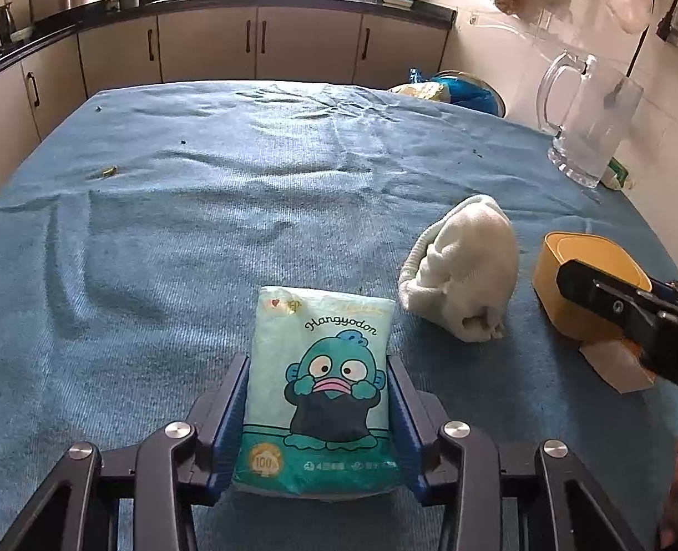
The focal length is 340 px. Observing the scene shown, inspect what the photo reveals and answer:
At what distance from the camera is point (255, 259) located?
164mm

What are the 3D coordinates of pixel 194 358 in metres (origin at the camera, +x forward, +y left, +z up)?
(0.124, 0.057, -0.033)

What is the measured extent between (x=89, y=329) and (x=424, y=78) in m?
0.97

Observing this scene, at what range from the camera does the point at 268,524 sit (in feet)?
0.29

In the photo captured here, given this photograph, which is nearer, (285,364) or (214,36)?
(285,364)

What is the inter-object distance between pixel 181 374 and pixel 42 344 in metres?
0.07

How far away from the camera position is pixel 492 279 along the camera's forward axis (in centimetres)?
12.5

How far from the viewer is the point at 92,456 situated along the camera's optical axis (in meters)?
0.06

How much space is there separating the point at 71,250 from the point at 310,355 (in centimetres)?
14.8

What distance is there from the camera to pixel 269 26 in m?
0.95

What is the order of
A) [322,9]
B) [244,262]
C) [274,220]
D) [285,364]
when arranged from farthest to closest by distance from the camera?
1. [322,9]
2. [274,220]
3. [244,262]
4. [285,364]

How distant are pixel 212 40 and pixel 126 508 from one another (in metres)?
1.32

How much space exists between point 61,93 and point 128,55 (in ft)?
0.96

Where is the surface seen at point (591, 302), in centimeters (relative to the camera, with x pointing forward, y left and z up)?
(13.1, -12.3, -1.3)

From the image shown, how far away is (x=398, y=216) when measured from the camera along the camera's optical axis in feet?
0.68

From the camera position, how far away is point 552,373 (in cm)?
14.7

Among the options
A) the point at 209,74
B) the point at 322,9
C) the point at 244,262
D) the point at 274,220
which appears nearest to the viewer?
the point at 244,262

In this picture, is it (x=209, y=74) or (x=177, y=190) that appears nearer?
(x=177, y=190)

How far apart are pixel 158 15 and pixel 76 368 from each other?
1306mm

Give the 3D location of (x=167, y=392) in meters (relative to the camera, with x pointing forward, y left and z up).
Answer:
(0.113, 0.065, -0.045)

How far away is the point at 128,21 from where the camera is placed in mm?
796

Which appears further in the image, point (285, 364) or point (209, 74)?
point (209, 74)

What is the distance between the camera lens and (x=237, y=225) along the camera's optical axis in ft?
0.58
